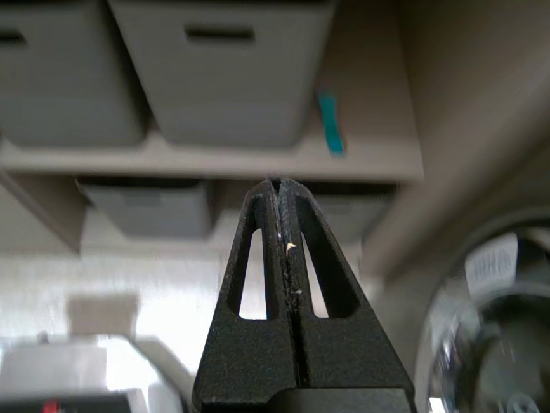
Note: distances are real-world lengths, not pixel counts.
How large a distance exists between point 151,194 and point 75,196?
324 mm

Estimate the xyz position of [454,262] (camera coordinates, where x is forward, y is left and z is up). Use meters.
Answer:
(0.591, -0.247, -0.077)

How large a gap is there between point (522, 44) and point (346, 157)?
0.993ft

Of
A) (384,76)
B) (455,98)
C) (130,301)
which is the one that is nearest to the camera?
(455,98)

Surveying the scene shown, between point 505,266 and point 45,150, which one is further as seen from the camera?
point 45,150

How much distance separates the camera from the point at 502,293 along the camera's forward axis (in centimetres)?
47.4

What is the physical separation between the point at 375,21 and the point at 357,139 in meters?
0.30

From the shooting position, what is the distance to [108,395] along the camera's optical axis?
0.72 meters

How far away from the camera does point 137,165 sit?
683 millimetres

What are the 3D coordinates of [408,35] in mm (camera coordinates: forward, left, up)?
(795, -250, 323)

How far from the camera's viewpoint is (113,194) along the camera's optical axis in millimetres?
792

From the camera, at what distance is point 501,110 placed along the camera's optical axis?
1.654ft

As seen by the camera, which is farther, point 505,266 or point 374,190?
point 374,190

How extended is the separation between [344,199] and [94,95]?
477 mm

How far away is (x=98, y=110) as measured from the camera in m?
0.57

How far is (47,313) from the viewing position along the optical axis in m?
0.99

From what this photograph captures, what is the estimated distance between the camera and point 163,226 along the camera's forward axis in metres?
0.96

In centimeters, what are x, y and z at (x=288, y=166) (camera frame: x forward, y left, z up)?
(69.9, -2.0, 6.8)

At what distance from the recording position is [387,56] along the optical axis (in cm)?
81.8

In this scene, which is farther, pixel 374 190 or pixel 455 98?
pixel 374 190

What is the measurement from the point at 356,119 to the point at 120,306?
0.72 metres

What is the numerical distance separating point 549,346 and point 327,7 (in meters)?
0.41

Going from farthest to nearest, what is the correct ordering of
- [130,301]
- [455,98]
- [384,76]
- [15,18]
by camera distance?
[130,301] → [384,76] → [455,98] → [15,18]
